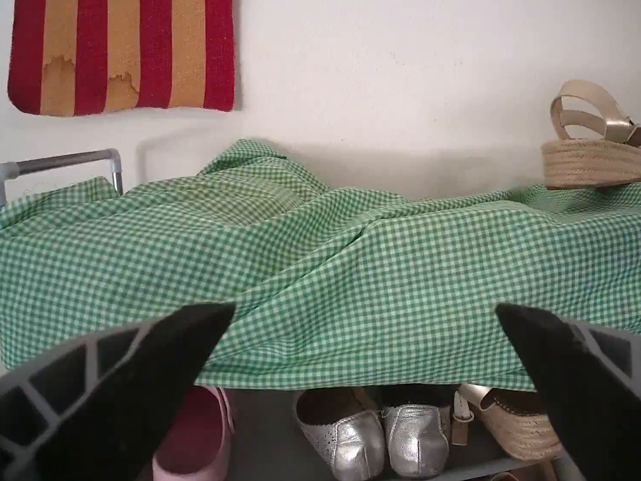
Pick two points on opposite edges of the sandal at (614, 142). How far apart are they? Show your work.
Physical size ≈ 10.1 cm
Edge pixels: (611, 96), (618, 184)
Apparent size = √((618 - 611)² + (184 - 96)²) = 88 px
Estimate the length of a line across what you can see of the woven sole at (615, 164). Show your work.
Physical size ≈ 4.8 cm
Edge pixels: (615, 143), (616, 185)
Apparent size = √((616 - 615)² + (185 - 143)²) = 42 px
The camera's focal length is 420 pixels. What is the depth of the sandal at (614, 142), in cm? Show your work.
Distance = focal length · physical size / apparent size = 420 · 10.1 / 88 = 48.2 cm
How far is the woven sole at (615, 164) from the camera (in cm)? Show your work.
Distance = focal length · physical size / apparent size = 420 · 4.8 / 42 = 48.0 cm
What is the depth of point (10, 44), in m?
0.558
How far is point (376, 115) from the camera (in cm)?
65.9
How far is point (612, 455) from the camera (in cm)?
6.9
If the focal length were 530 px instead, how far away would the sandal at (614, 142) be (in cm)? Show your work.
Distance = focal length · physical size / apparent size = 530 · 10.1 / 88 = 60.8 cm
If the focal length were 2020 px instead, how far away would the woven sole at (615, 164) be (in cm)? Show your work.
Distance = focal length · physical size / apparent size = 2020 · 4.8 / 42 = 230.9 cm
